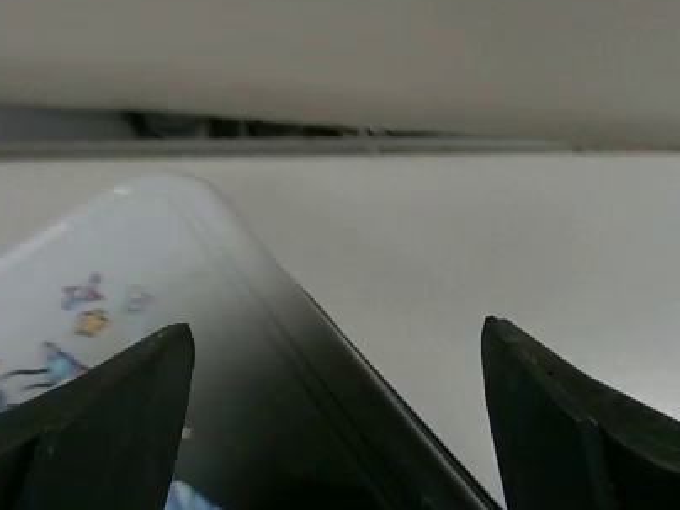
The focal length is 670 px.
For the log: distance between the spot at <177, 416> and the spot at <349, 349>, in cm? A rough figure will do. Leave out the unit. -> 16
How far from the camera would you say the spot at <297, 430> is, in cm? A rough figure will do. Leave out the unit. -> 27
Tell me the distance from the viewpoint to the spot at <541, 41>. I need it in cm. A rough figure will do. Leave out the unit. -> 47
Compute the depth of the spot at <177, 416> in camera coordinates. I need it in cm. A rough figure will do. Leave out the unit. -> 14
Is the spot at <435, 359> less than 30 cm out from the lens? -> no
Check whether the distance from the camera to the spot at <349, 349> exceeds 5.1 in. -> yes
